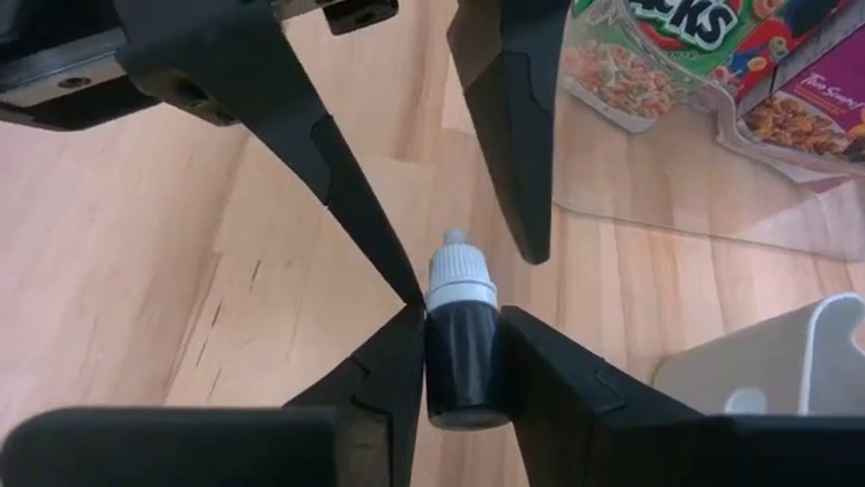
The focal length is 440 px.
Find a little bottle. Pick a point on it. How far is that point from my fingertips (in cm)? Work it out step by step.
Where the fingertips would meet: at (472, 320), depth ≈ 10.9 cm
Little bottle: at (461, 341), depth ≈ 9.1 cm
Forward = object depth - fingertip depth = 9.1 - 10.9 = -1.8 cm
Right of the fingertips ≈ -0.4 cm
Down from the fingertips ≈ 0.1 cm
Straight-line distance = sqrt(forward^2 + right^2 + down^2) = sqrt((-1.8)^2 + (-0.4)^2 + 0.1^2) = 1.8 cm
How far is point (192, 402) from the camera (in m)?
0.17
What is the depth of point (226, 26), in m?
0.07
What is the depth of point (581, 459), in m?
0.06
